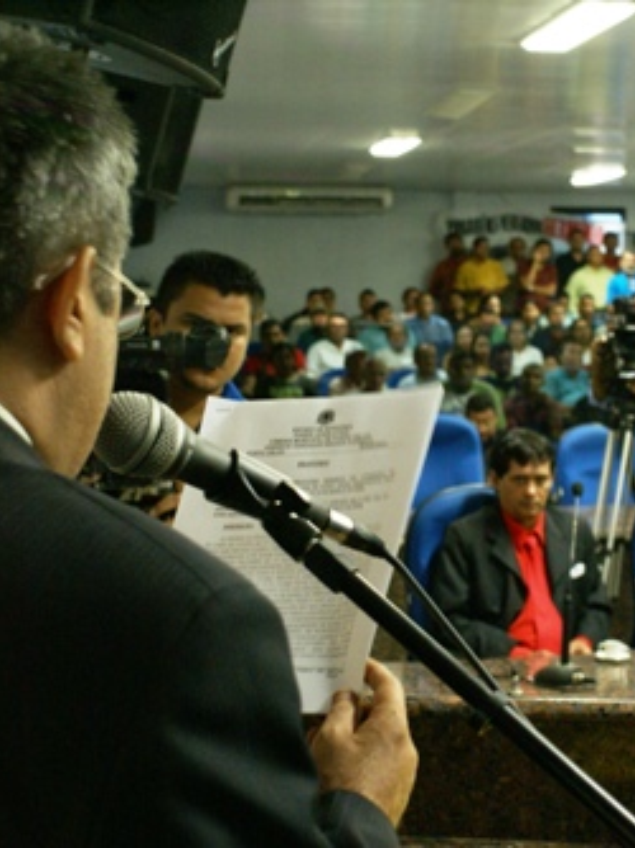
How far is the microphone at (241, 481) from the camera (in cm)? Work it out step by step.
Opposite edges: (112, 396), (382, 559)
Physical size parallel to the image plane ≈ 19.9 cm
Size in pixels = √((382 - 112)² + (559 - 396)²) = 315 px
Focal length ≈ 1590 px
Distance = focal length × physical size / size in pixels = 1590 × 19.9 / 315 = 100.4 cm
